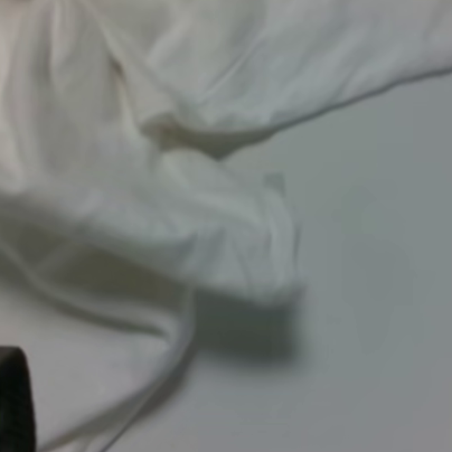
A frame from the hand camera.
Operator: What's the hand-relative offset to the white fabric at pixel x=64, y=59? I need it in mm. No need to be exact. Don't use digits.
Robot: Left: seventy-seven millimetres; up: thirty-four millimetres; forward: one hundred forty-eight millimetres.
